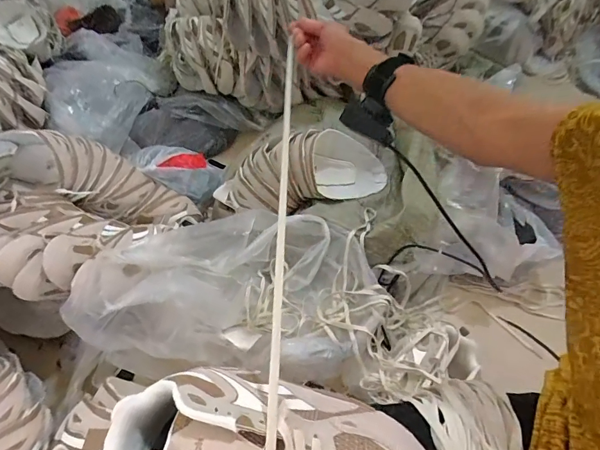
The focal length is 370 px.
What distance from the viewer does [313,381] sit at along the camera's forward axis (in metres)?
0.69

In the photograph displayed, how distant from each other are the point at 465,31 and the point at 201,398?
4.120 ft

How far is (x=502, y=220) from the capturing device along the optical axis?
2.714ft

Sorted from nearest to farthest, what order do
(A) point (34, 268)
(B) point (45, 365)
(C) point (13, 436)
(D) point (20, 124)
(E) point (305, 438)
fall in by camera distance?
(E) point (305, 438)
(C) point (13, 436)
(A) point (34, 268)
(B) point (45, 365)
(D) point (20, 124)

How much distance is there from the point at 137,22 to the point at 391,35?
0.98 metres

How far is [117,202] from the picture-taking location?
80.2 cm

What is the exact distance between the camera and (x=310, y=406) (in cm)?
33.1

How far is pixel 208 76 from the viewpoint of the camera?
1.07m

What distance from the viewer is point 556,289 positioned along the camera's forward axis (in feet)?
2.76

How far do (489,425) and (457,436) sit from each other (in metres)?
0.03

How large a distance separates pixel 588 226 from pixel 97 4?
5.501 feet

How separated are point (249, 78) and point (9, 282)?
77.2cm

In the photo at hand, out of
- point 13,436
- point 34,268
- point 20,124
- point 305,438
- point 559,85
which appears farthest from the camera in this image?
point 559,85

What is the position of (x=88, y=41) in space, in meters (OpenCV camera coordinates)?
(-0.683, -0.592, 1.159)

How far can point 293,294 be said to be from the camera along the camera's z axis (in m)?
0.79

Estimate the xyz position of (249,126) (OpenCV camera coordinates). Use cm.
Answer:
(-15.7, -30.9, 114.4)

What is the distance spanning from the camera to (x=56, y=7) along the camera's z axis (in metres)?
1.42

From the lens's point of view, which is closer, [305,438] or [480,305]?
[305,438]

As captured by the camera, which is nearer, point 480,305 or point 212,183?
point 480,305

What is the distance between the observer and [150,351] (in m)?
0.62

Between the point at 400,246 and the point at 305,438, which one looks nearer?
the point at 305,438

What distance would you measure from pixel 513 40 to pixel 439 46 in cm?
62.5

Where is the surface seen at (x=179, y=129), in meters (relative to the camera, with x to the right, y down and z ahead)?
(-0.352, -0.277, 1.060)
